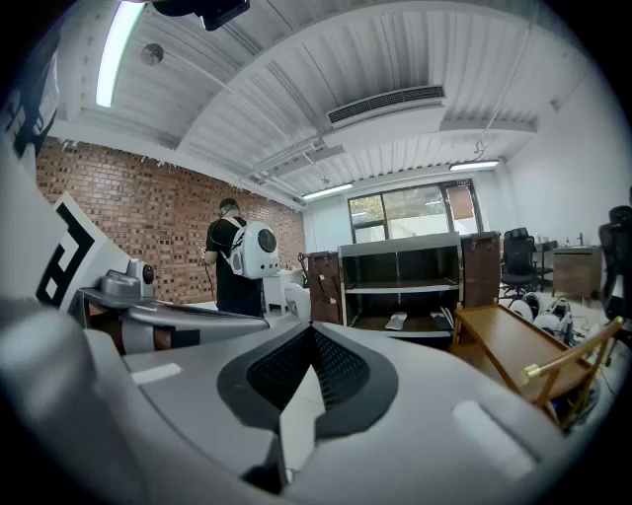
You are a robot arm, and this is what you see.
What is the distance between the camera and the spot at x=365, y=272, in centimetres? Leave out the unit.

132.7

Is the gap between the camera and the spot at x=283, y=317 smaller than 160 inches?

yes

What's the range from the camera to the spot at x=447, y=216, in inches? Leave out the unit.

115.1

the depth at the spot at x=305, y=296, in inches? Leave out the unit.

86.0

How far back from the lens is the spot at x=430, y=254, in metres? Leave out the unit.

1.054

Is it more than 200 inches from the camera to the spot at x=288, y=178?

no

